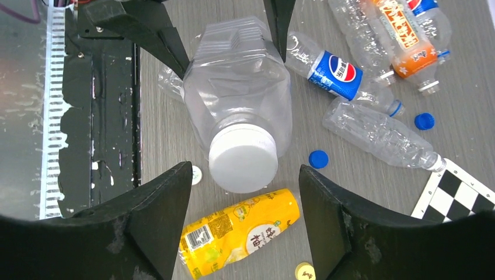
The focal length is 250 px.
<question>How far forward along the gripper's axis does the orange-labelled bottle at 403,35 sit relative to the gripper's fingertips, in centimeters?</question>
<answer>About 32.4 centimetres</answer>
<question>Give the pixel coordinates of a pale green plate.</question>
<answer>I can't see the pale green plate here.</answer>
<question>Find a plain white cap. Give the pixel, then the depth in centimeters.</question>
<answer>244,166, 14.4 centimetres</answer>
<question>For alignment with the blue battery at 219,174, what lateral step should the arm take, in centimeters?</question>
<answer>I'd need a view that shows the blue battery, and this one doesn't.</answer>
